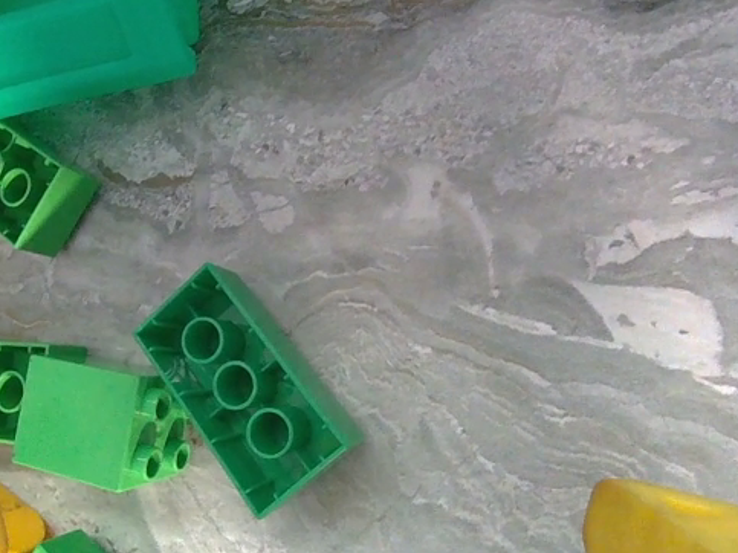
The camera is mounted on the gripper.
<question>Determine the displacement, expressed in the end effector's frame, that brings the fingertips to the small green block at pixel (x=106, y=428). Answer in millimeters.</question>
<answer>You'd move 51 mm left, 33 mm down and 62 mm forward.</answer>
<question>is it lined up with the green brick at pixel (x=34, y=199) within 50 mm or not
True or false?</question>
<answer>False.</answer>
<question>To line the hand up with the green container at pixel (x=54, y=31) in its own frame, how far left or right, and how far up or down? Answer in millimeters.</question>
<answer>In the end effector's frame, pointing the fingers straight at the green container at pixel (x=54, y=31) calls for a shift of 70 mm left and 66 mm up.</answer>
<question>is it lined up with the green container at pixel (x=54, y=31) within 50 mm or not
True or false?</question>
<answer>False.</answer>
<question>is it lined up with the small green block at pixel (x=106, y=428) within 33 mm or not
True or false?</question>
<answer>False.</answer>
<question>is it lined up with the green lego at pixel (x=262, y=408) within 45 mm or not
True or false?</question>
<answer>True.</answer>
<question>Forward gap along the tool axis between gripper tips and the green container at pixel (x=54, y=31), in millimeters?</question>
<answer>122 mm in the pointing direction.</answer>
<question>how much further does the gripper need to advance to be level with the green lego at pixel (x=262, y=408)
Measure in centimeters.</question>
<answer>Around 6.0 cm forward.</answer>
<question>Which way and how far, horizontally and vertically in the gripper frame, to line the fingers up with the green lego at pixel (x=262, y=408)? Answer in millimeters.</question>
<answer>To center the green lego at pixel (x=262, y=408) on the tool axis, the gripper moves 8 mm left and 24 mm down.</answer>
